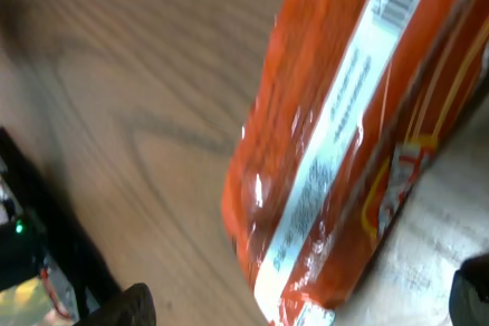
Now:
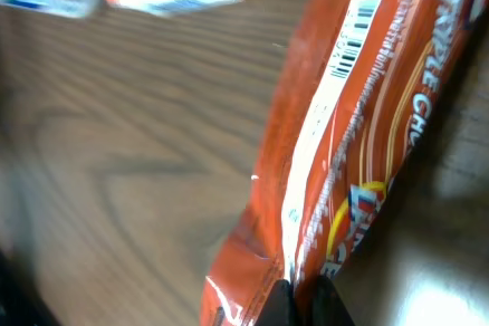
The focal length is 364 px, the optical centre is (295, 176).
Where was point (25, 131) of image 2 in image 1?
[44, 54]
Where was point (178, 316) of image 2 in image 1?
[209, 281]
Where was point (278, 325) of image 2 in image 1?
on the gripper
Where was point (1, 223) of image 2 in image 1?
[32, 141]
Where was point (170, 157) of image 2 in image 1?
[203, 129]
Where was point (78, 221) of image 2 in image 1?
[107, 163]
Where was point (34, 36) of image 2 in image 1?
out of view
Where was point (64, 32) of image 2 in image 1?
out of view
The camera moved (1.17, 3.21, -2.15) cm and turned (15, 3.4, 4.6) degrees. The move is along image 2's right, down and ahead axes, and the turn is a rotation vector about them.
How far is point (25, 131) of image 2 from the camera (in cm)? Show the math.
Same point in image 1: (44, 54)
Lens distortion: small
With the camera's turn undone = (44, 54) rotated by (-15, -3.4, -4.6) degrees = (18, 171)
Disparity in y = 171 - 131 = 40 px
Pixels from centre = 171 - 176 = -5 px
Depth = (focal length * move down - pixels from centre * move ahead) / disparity = (364 * 3.21 - (-5) * (-2.15)) / 40 = (1168.44 - 10.75) / 40 = 1157.69 / 40 = 28.9 cm
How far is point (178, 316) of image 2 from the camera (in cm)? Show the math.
Same point in image 1: (209, 281)
Lens distortion: small
With the camera's turn undone = (209, 281) rotated by (-15, -3.4, -4.6) degrees = (187, 407)
Disparity in y = 407 - 316 = 91 px
Pixels from centre = 407 - 176 = 231 px
Depth = (focal length * move down - pixels from centre * move ahead) / disparity = (364 * 3.21 - 231 * (-2.15)) / 91 = (1168.44 - (-496.65)) / 91 = 1665.09 / 91 = 18.3 cm
